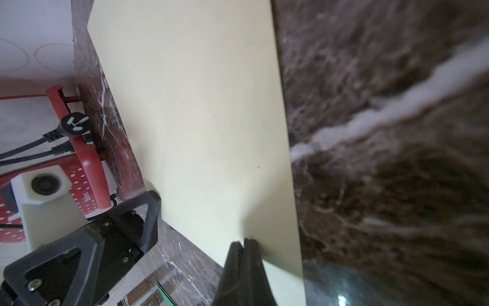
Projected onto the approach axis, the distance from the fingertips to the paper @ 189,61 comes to 23 mm.
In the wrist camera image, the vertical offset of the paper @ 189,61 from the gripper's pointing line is 88 mm up.
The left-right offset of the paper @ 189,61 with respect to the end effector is 25 mm to the left.
